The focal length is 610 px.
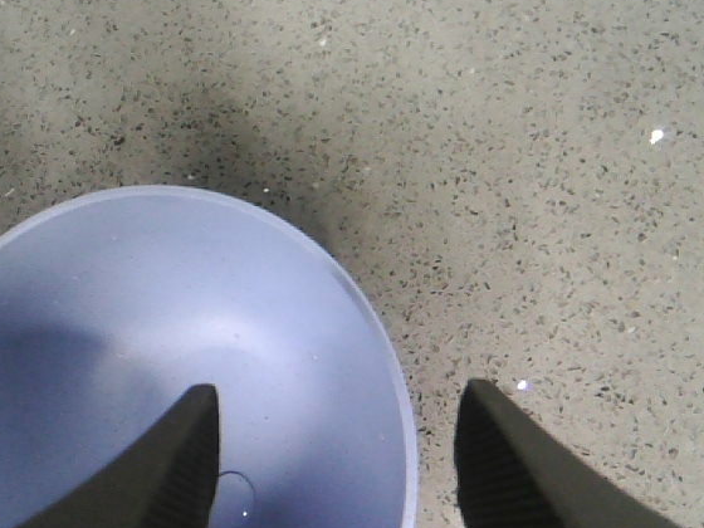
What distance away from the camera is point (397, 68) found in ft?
0.84

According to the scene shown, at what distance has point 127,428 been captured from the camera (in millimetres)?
226

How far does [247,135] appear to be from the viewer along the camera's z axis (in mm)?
257

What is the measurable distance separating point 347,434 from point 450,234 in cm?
8.5

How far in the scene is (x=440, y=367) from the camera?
0.23 meters

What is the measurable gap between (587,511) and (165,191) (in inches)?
5.48

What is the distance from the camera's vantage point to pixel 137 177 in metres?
0.26

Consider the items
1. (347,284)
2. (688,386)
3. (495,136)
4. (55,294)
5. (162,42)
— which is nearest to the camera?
(347,284)

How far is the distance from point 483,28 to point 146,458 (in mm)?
226

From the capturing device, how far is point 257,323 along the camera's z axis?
0.23 m

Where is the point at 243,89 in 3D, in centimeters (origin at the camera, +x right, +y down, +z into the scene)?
(-4.6, -7.4, 26.2)

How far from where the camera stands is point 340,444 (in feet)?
0.69

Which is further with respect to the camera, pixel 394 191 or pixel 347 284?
pixel 394 191

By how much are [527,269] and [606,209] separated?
38 millimetres

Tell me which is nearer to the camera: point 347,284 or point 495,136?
point 347,284

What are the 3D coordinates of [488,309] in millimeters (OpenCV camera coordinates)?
(51, 17, 232)

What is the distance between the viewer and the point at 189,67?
10.53 inches

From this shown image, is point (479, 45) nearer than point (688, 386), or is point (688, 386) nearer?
point (688, 386)

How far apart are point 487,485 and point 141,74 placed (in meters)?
0.24

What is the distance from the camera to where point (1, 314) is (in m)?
0.19

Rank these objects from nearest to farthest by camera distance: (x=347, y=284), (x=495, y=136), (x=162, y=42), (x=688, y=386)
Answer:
1. (x=347, y=284)
2. (x=688, y=386)
3. (x=495, y=136)
4. (x=162, y=42)

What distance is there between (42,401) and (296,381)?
84mm

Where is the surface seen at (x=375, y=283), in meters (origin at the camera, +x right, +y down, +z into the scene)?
(0.009, 0.008, 0.239)
